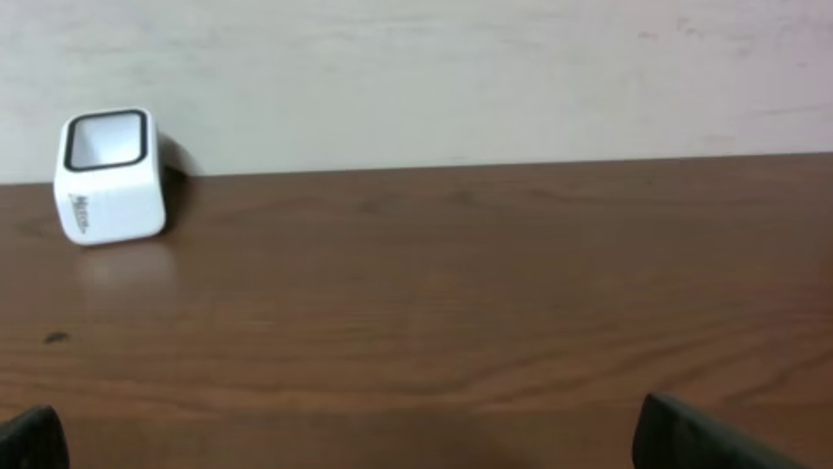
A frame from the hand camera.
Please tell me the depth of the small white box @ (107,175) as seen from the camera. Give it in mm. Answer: Around 468 millimeters.
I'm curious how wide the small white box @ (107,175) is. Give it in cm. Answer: The small white box @ (107,175): about 8.6 centimeters.
